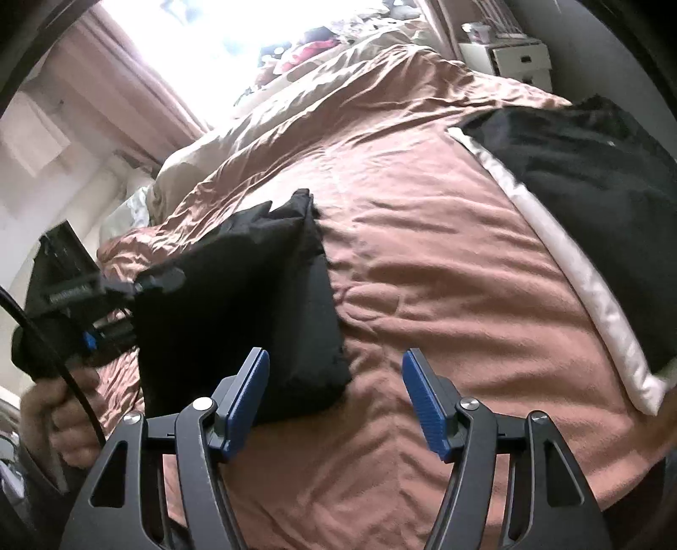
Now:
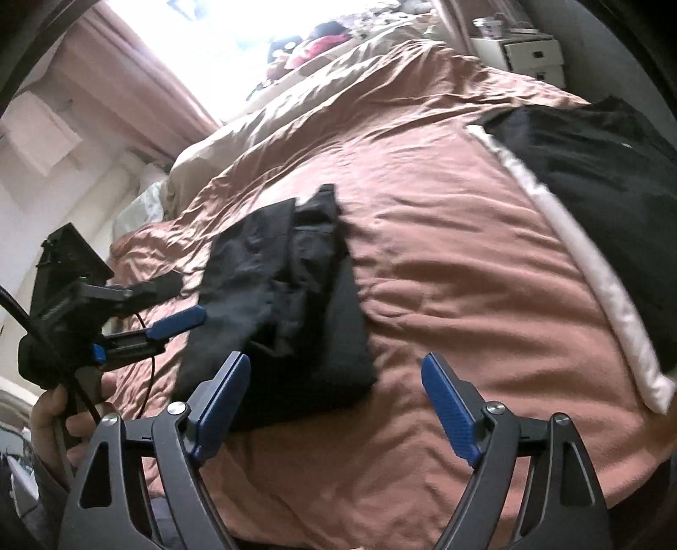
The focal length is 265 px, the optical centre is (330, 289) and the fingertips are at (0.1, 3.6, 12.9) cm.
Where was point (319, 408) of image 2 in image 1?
[294, 413]
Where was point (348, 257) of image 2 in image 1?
[324, 260]
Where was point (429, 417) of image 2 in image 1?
[403, 422]
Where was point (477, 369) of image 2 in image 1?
[453, 372]
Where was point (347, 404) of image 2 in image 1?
[321, 408]
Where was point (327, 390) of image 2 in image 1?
[301, 393]
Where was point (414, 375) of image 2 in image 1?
[389, 379]
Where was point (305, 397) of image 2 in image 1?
[279, 400]
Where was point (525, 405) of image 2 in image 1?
[504, 409]
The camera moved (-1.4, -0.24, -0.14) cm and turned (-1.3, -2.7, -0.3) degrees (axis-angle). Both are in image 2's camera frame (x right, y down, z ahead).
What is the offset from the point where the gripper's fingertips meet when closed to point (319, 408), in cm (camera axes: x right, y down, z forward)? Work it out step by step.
Same point in image 1: (294, 413)
Lens distortion: too large to triangulate
Estimated depth ~ 24.2 cm
Right of the camera ~ -1.0 cm
Down from the camera ~ 11.7 cm
From the fingertips = (right, down, depth) - fingertips = (-1.0, 11.7, 24.2) - (0.1, 3.6, 12.9) = (-1.1, 8.1, 11.3) cm
Between the fingers? no
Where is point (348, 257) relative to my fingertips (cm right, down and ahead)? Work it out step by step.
Same point in image 1: (324, 260)
Lens distortion: small
Corrected for the turn = (324, 260) rotated by (1.3, 2.7, 0.3) degrees = (337, 254)
Parallax in x = 337 - 348 = -11 px
Pixels from centre = 337 - 330 = 7 px
Depth = (focal length * move right - pixels from centre * move ahead) / parallax = (265 * (-1.4) - 7 * (-0.14)) / (-11) = (-371 - (-0.98)) / (-11) = -370.02 / (-11) = 33.6 cm
Right of the camera = (x - centre x) * depth / focal length = (348 - 330) * 33.6 / 265 = 2.3 cm
Down from the camera = (y - centre y) * depth / focal length = (257 - 289) * 33.6 / 265 = -4.1 cm
From the fingertips = (right, down, depth) - fingertips = (2.3, -4.1, 33.6) - (0.1, 3.6, 12.9) = (2.2, -7.7, 20.7) cm
Between the fingers? no
